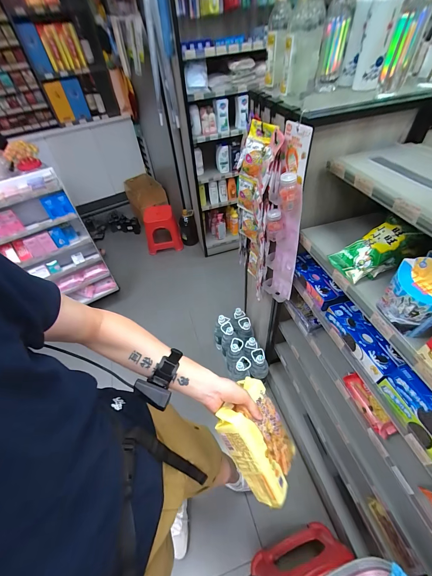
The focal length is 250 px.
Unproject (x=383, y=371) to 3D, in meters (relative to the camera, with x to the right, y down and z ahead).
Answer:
(0.388, 0.194, 0.576)

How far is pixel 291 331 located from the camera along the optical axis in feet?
3.641

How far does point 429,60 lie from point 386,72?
141 millimetres

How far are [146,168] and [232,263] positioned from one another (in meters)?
1.464

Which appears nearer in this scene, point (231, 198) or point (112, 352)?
point (112, 352)

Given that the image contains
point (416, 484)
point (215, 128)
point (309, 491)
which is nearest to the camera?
point (416, 484)

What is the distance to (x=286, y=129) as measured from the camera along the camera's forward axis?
23.85 inches

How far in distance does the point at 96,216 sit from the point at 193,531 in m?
2.583

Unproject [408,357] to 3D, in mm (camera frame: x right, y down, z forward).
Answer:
(376, 135, 484)

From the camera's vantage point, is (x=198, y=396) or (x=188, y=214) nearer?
(x=198, y=396)

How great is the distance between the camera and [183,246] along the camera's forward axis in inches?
92.19

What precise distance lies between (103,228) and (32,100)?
1115 millimetres

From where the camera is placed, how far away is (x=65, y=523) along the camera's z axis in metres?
0.239

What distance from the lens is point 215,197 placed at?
1978mm

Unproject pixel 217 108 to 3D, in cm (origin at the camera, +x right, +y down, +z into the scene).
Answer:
(1.3, -117.6, 163.0)

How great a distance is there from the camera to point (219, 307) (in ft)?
7.797

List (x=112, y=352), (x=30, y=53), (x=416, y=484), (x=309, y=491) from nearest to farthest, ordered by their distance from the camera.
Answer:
(x=112, y=352) → (x=416, y=484) → (x=309, y=491) → (x=30, y=53)

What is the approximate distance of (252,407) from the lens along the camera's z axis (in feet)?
1.645

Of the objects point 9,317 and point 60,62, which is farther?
point 60,62

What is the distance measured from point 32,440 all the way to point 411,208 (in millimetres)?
627

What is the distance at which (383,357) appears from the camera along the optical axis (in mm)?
595

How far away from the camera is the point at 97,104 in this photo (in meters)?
2.232

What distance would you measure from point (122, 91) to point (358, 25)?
6.898ft
